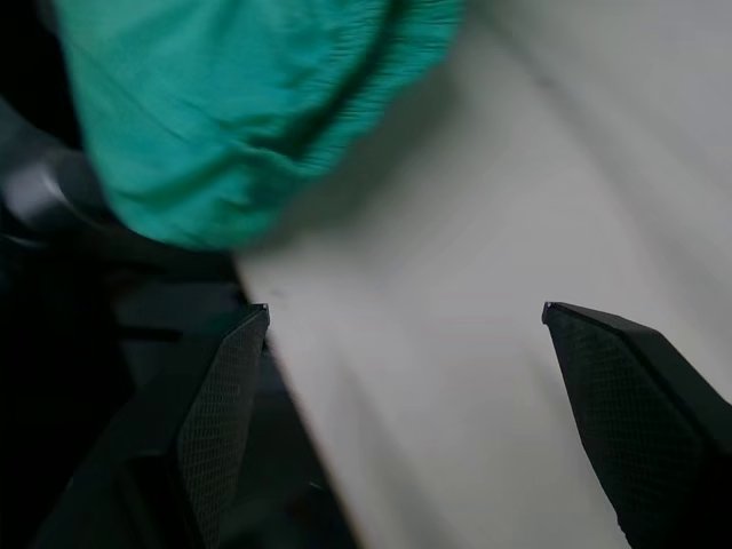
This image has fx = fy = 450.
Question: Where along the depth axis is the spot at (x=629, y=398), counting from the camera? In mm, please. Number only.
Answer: 72

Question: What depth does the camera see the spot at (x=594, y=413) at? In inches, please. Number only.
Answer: 3.3

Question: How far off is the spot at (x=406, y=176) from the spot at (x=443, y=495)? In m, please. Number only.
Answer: 0.122

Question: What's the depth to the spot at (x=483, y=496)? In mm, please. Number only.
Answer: 152

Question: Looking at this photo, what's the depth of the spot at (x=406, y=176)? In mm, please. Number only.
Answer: 185

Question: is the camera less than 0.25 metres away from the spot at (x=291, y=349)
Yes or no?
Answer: Yes

